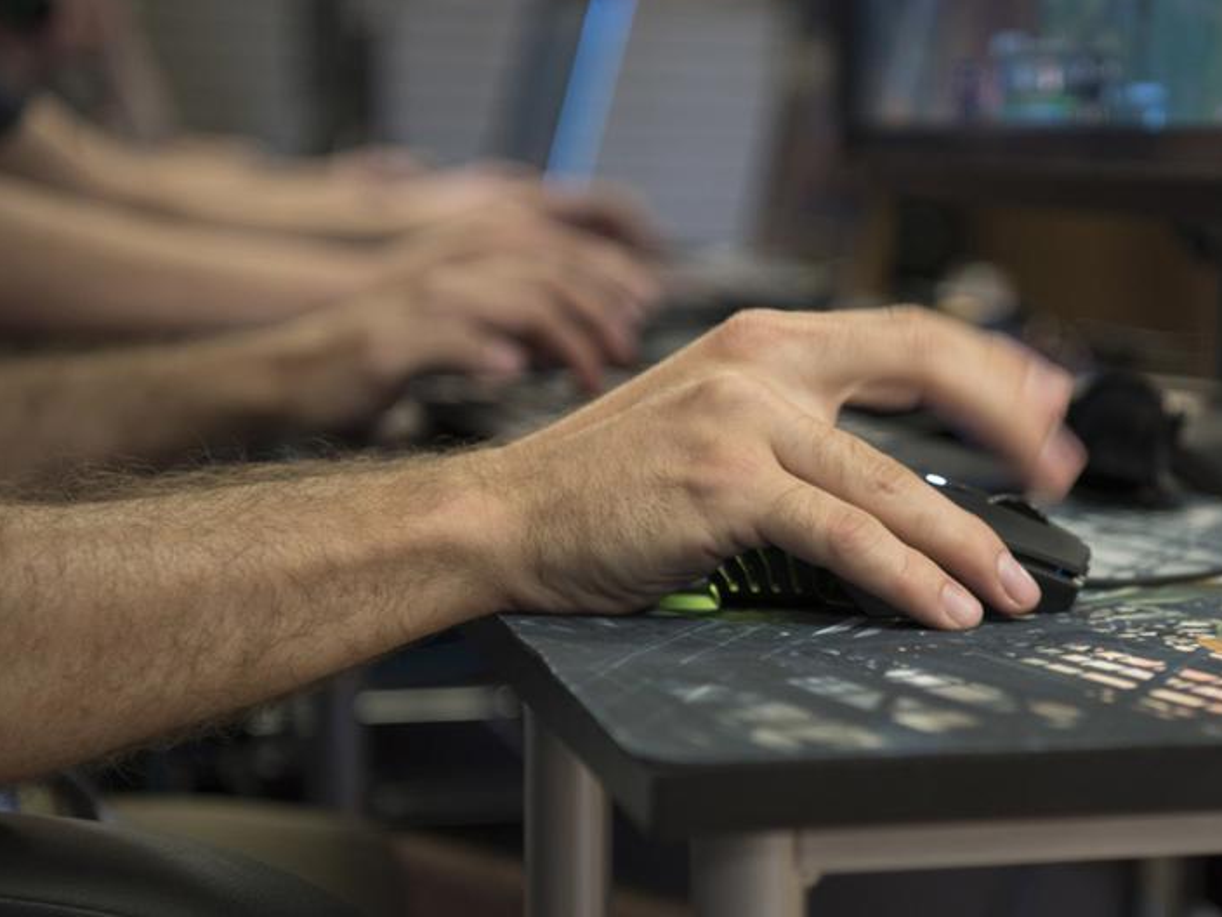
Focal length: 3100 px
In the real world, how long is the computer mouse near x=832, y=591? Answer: ~12.0 centimeters
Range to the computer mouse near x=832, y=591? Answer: ~95.8 centimeters
